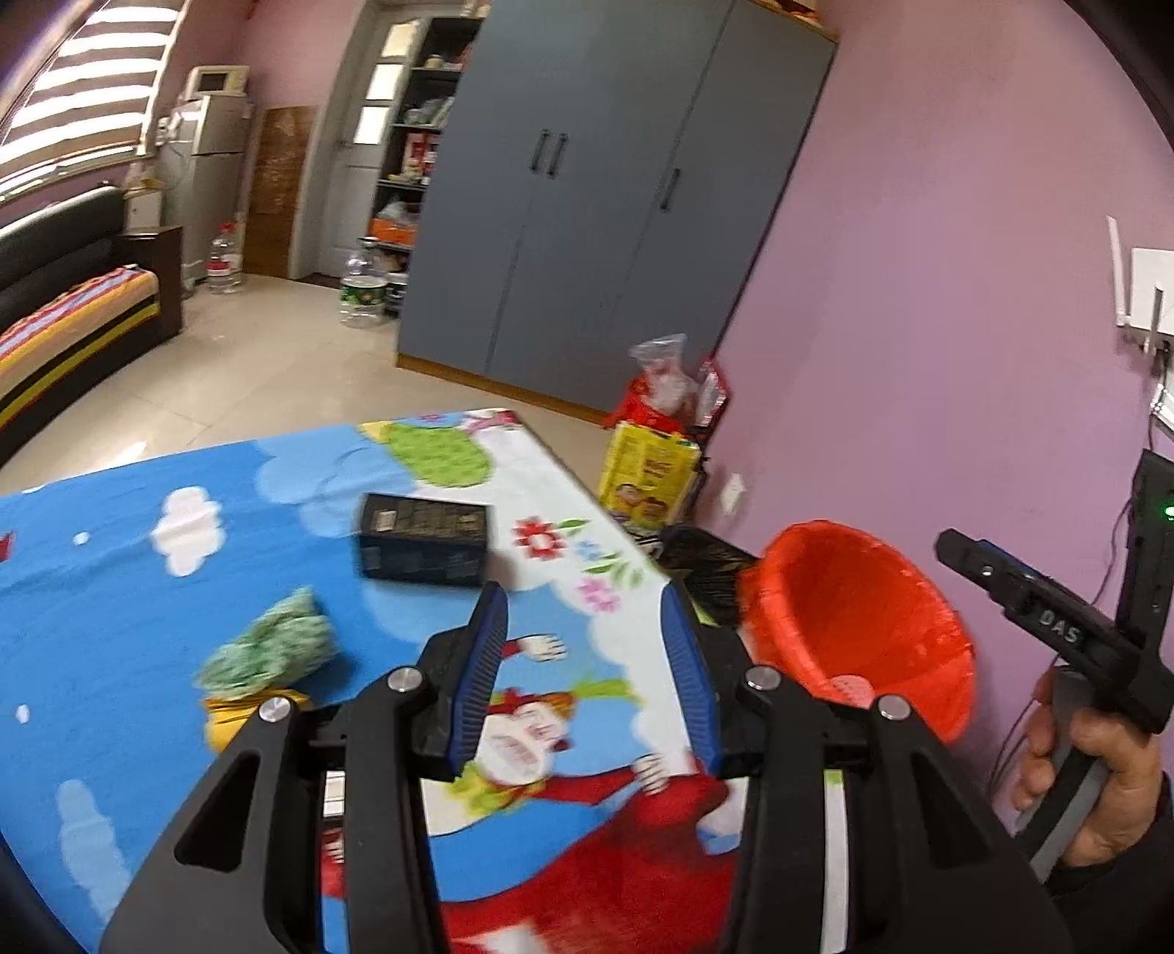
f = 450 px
| the green rag/the black box farther from lens | black box |
| the black box width (inches) | 2.0 |
| the cartoon-print cloth depth (inches) | 6.8 |
